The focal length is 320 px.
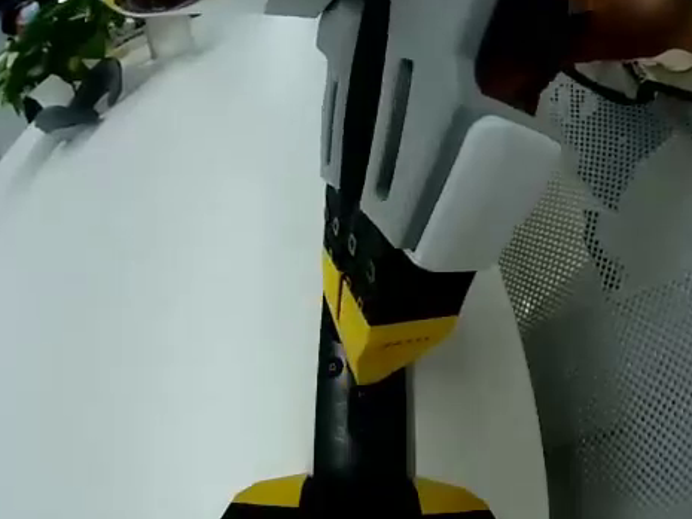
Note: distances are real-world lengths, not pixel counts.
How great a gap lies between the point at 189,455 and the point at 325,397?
75 millimetres

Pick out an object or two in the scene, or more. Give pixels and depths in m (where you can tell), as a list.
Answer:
- potted plant (43, 51)
- white mesh chair (676, 387)
- long black remote (353, 436): 0.109 m
- white table (124, 311): 0.157 m

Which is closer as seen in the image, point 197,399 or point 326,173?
point 326,173

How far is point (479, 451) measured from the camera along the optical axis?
114 millimetres

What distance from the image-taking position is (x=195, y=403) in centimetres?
12.8

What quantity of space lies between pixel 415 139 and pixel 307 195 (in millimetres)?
159

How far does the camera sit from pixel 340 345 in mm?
131

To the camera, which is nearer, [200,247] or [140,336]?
[140,336]

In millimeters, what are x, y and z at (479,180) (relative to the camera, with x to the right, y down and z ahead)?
(19, -12, 42)

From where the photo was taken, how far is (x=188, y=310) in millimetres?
156

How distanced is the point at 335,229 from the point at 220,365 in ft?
0.31

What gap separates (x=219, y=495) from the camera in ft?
0.34

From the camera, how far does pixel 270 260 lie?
171 millimetres

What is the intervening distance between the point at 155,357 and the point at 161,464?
0.187 feet

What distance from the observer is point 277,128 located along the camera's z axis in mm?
247

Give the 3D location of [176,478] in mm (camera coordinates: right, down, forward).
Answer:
(-84, 98, 107)

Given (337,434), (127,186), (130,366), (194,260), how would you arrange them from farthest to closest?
(127,186), (194,260), (130,366), (337,434)

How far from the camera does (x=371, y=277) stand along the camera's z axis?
6.9 centimetres
